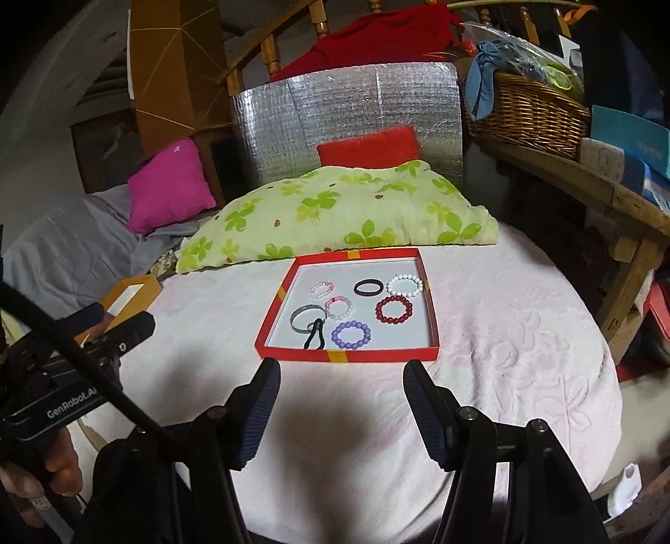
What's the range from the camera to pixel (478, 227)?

Maybe 53.0 cm.

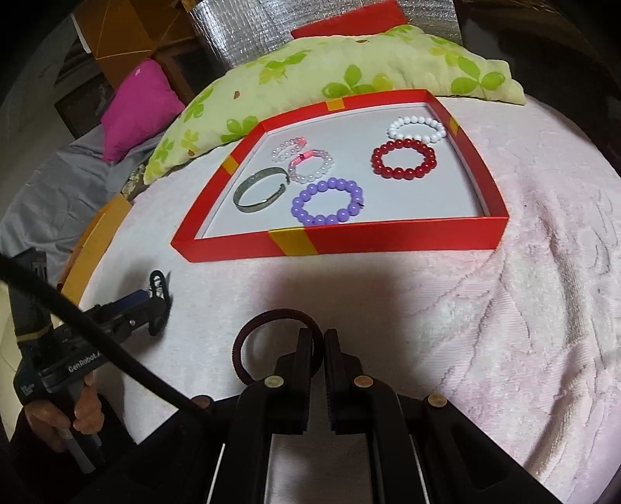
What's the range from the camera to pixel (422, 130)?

Maybe 21.6 cm.

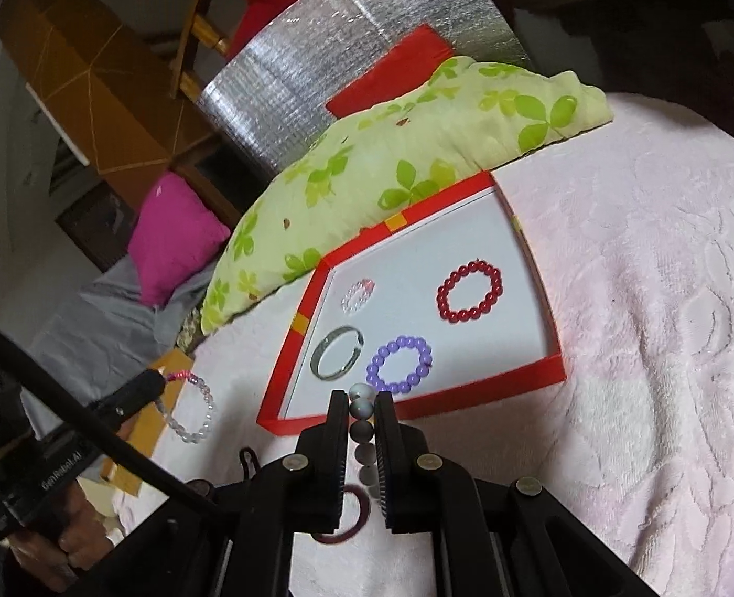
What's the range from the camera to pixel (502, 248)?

Maybe 27.9 cm.

